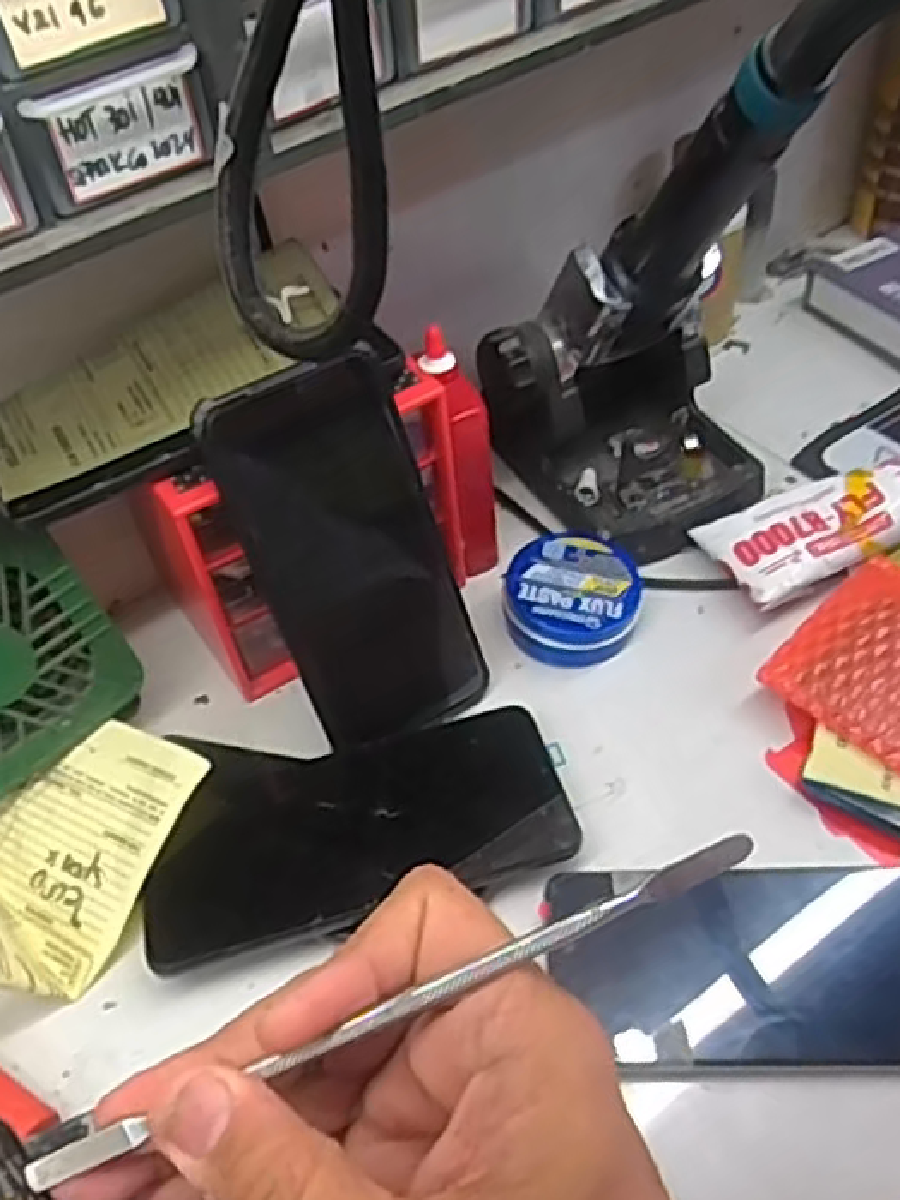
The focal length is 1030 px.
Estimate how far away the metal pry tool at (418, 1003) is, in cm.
22.5
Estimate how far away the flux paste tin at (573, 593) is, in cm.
48.4
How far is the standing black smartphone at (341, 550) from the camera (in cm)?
41.5
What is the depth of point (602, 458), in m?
0.466
